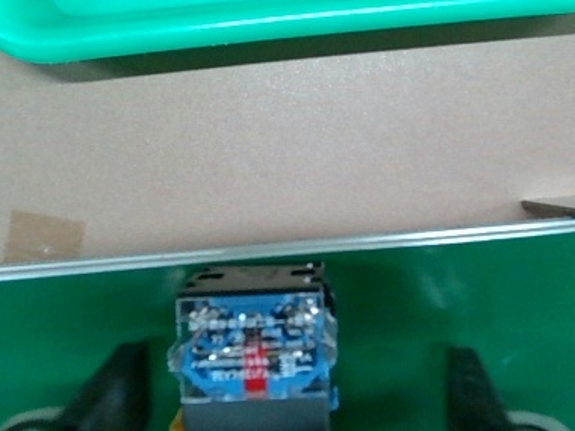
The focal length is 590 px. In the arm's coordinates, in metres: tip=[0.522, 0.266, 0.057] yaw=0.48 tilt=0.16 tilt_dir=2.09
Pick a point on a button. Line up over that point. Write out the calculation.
Button: pixel (254, 372)
Where the gripper would land: (302, 368)
Gap right in the image ~ -0.007 m
Gap up in the image ~ 0.012 m
Image right, in the arm's axes = (cos(yaw), sin(yaw)) = (cos(0.48), sin(0.48)) = (0.887, 0.462)
Image up, in the arm's axes = (-sin(yaw), cos(yaw)) = (-0.462, 0.887)
Move = gap right * image right + gap up * image up = -0.007 * (0.887, 0.462) + 0.012 * (-0.462, 0.887) = (-0.012, 0.007) m
Goal = tip + move = (0.522, 0.266) + (-0.012, 0.007) = (0.510, 0.273) m
Distance to move = sqrt((-0.012)**2 + 0.007**2) = 0.014 m
Lined up already (within 0.02 m)? 0.014 < 0.02, so yes
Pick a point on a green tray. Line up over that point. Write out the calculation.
Green tray: pixel (307, 18)
Where the gripper would land: (302, 368)
Gap right in the image ~ 0.000 m
Gap up in the image ~ 0.108 m
Image right, in the arm's axes = (cos(yaw), sin(yaw)) = (cos(0.48), sin(0.48)) = (0.887, 0.462)
Image up, in the arm's axes = (-sin(yaw), cos(yaw)) = (-0.462, 0.887)
Move = gap right * image right + gap up * image up = 0.000 * (0.887, 0.462) + 0.108 * (-0.462, 0.887) = (-0.050, 0.096) m
Goal = tip + move = (0.522, 0.266) + (-0.050, 0.096) = (0.472, 0.362) m
Distance to move = sqrt((-0.050)**2 + 0.096**2) = 0.108 m
Lined up already (within 0.02 m)? 0.108 >= 0.02, so no
